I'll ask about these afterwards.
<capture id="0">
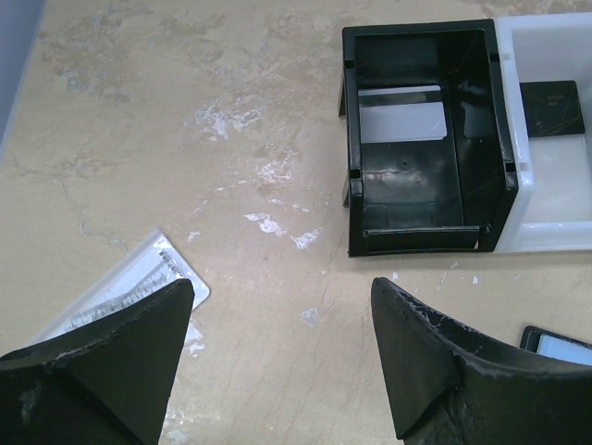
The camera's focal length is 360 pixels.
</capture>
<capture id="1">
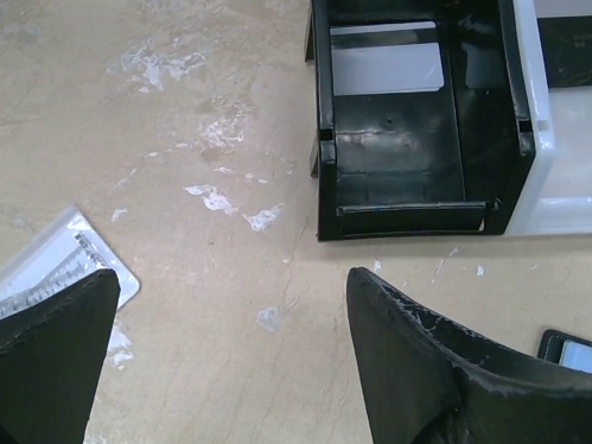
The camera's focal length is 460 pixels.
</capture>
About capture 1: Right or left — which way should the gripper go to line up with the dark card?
right
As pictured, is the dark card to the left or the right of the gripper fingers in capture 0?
right
